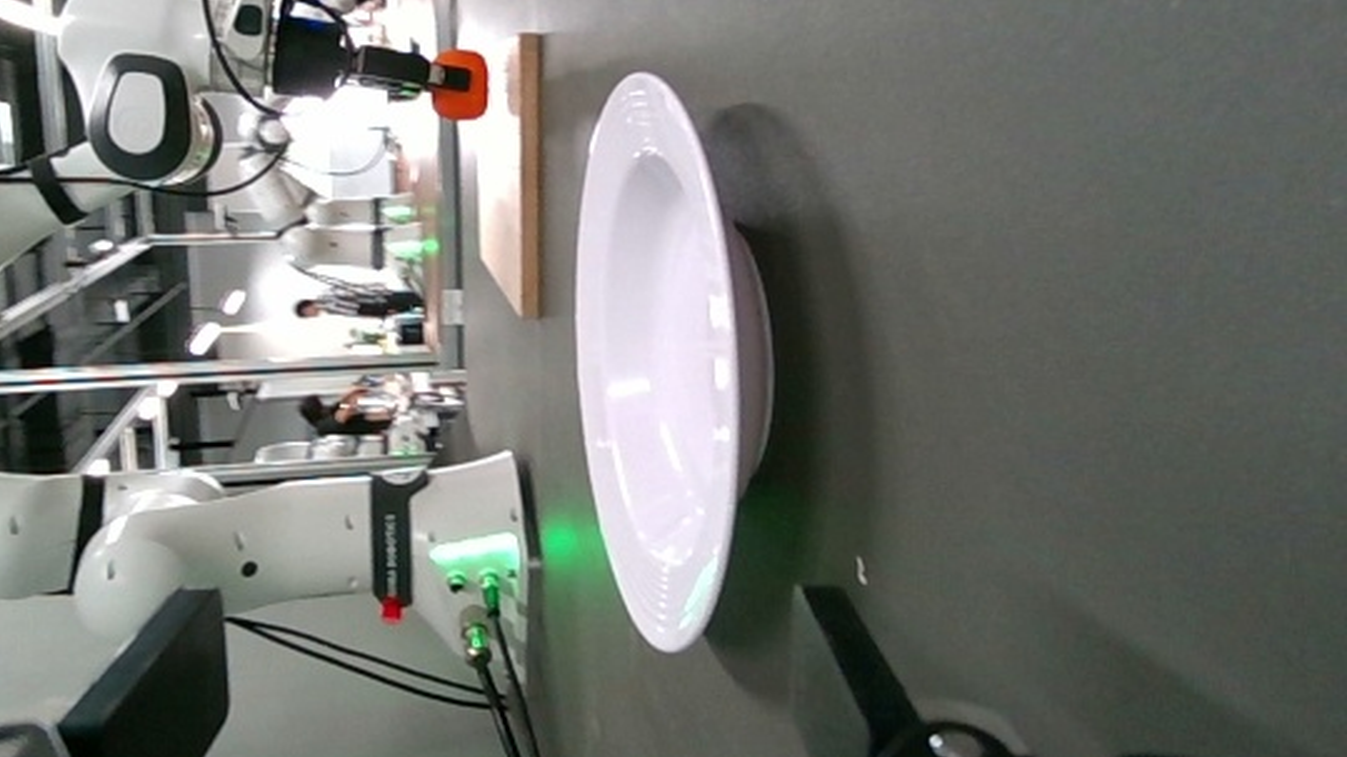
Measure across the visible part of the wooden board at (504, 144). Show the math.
Actual size: about 23.4 cm
Edge pixels: (504, 43), (504, 291)
Size in the image = 291 - 43 = 248 px
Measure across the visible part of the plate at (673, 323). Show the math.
Actual size: about 19.3 cm
Edge pixels: (661, 80), (687, 646)
Size in the image = sqrt((687 - 661)^2 + (646 - 80)^2) = 567 px
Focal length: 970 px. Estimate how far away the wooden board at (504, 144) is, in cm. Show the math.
Distance = focal length * actual size / size in the image = 970 * 23.4 / 248 = 91.5 cm
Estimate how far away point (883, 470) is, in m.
0.264
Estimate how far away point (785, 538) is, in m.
0.329
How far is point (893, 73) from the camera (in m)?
0.253
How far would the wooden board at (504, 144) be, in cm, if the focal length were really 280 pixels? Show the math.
Distance = focal length * actual size / size in the image = 280 * 23.4 / 248 = 26.4 cm
